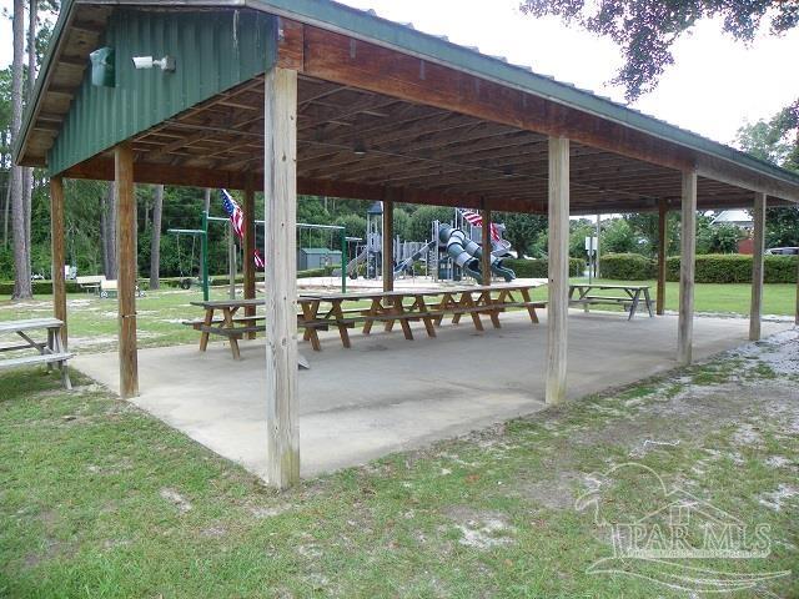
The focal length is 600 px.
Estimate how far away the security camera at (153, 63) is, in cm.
446.2
